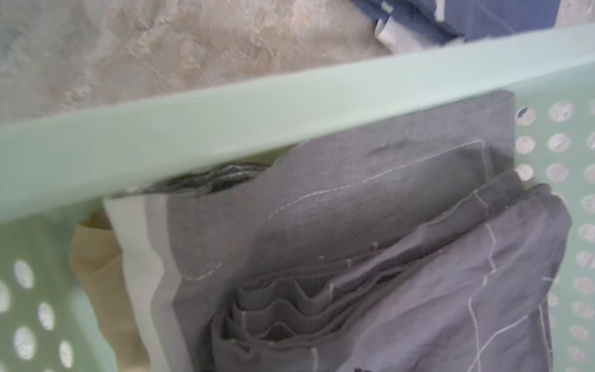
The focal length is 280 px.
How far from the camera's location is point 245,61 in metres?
0.128

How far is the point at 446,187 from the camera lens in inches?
4.98

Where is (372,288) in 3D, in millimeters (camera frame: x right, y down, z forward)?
(28, 37, 105)

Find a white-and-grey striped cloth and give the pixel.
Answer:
(141,262)

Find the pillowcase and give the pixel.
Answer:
[400, 326]

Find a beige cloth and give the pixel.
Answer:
(92, 262)

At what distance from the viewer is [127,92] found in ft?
0.362

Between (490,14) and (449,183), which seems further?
(490,14)

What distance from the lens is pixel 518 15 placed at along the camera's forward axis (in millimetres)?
183

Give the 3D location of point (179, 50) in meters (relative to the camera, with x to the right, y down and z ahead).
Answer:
(-0.047, -0.050, 0.117)

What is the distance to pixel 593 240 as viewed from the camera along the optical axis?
153 mm

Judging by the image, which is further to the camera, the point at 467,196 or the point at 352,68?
the point at 467,196

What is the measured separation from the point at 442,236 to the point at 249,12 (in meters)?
0.121

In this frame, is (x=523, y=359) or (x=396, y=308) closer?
(x=396, y=308)

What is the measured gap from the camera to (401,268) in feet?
0.359

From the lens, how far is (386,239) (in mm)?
116

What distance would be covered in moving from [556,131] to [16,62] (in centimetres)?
24.0

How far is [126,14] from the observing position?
0.109 meters

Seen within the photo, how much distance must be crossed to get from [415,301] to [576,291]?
0.438 feet

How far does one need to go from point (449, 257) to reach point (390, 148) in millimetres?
48
